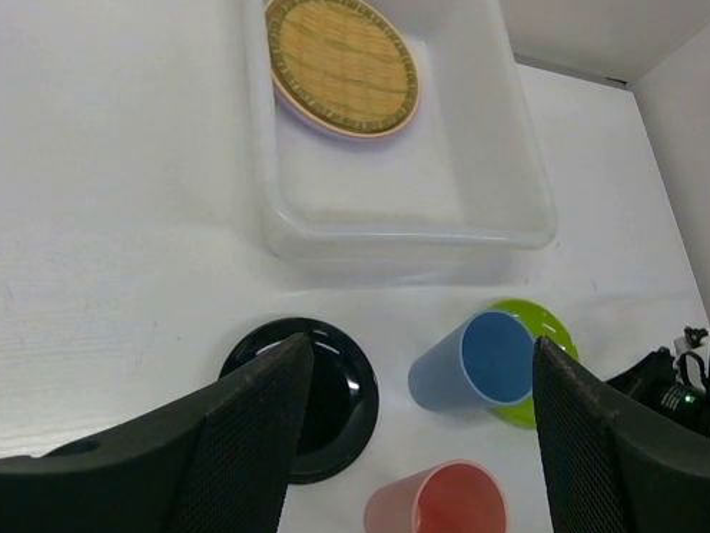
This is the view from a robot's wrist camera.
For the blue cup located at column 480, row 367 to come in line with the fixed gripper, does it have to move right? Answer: no
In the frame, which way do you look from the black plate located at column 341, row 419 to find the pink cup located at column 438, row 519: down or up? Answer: down
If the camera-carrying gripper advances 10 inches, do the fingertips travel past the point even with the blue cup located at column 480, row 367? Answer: yes
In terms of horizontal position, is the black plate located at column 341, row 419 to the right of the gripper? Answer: no
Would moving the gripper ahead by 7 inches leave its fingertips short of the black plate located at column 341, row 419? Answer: no
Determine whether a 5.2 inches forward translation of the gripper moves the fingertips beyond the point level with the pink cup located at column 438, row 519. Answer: yes
